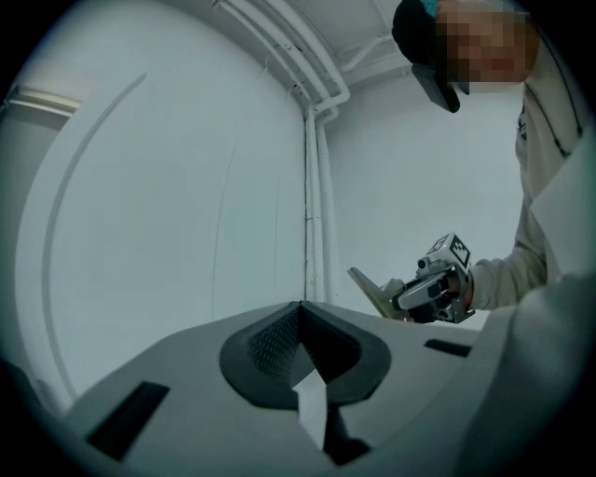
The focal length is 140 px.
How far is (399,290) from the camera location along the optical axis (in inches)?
7.73

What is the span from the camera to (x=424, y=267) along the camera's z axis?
0.224m

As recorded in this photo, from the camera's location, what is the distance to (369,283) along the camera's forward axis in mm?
190
